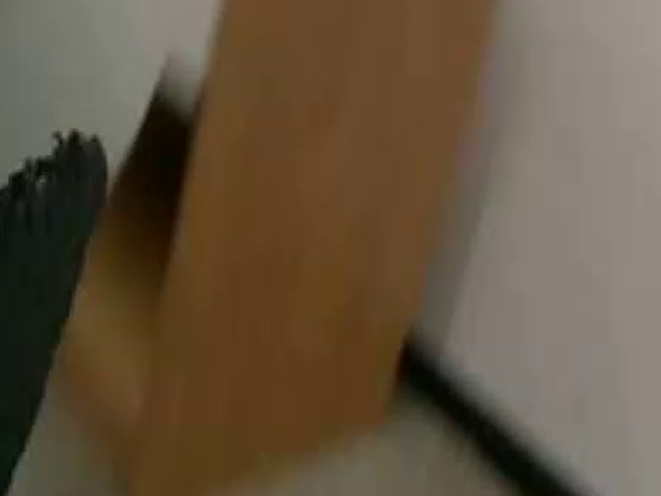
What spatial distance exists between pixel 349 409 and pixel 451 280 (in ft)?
0.558

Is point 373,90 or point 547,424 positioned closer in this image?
point 373,90

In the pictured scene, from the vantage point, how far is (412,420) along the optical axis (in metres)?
0.927

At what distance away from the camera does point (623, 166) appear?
31.04 inches

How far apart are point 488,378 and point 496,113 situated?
0.219 metres

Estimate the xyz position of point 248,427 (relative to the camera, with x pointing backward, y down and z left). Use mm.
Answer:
(-759, 120, 72)

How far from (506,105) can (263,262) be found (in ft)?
1.080

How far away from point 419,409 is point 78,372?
1.264 ft

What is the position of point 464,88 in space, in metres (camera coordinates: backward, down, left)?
(-0.801, -0.119, -0.133)

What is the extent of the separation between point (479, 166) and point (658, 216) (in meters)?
0.207

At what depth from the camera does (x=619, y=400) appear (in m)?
0.802

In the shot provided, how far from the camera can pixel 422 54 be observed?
2.416 ft

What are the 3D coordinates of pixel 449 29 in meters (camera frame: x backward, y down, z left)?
(-0.749, -0.152, -0.111)

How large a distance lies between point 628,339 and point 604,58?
0.209 metres

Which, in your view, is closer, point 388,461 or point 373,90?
point 373,90

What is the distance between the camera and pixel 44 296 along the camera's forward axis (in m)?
0.108

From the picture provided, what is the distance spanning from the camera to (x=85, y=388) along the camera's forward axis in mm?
740

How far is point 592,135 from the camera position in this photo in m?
0.808

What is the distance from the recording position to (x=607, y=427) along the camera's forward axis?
0.812 metres

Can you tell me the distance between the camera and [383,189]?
773mm
